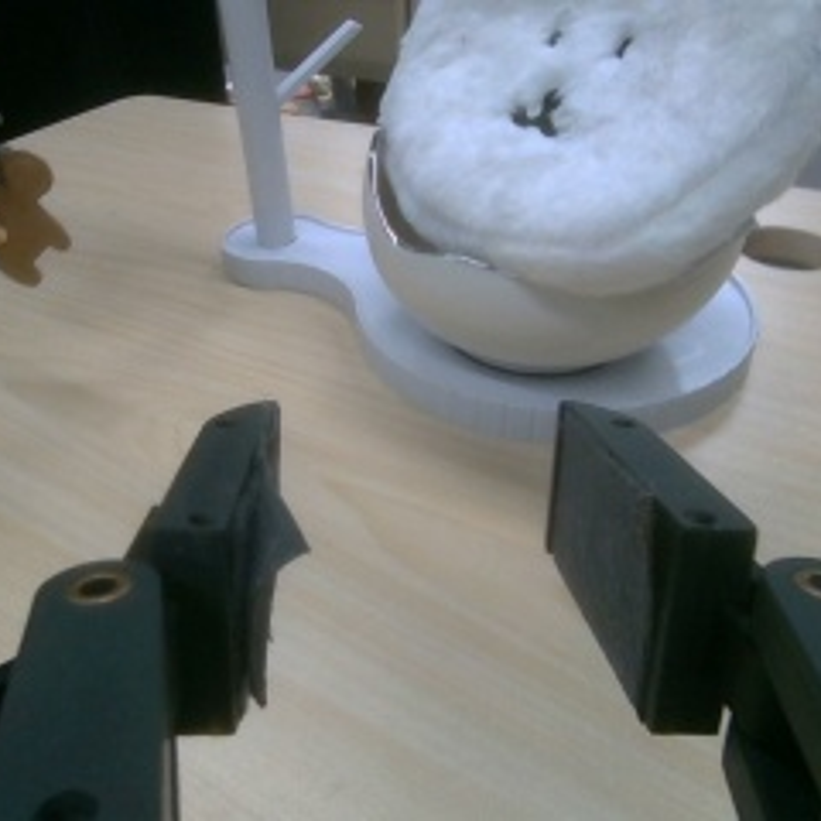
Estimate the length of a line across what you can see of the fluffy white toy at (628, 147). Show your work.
Actual size ≈ 13.0 cm
Endpoints: (388, 147), (815, 147)
Size in the image = 815 - 388 = 427 px
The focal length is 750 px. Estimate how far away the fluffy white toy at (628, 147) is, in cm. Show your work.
Distance from the camera = focal length · actual size / size in the image = 750 · 13.0 / 427 = 22.8 cm
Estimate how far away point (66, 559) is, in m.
0.24
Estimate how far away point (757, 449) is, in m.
0.26
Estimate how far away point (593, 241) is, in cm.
19.8
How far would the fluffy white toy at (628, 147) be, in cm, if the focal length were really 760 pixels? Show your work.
Distance from the camera = focal length · actual size / size in the image = 760 · 13.0 / 427 = 23.1 cm
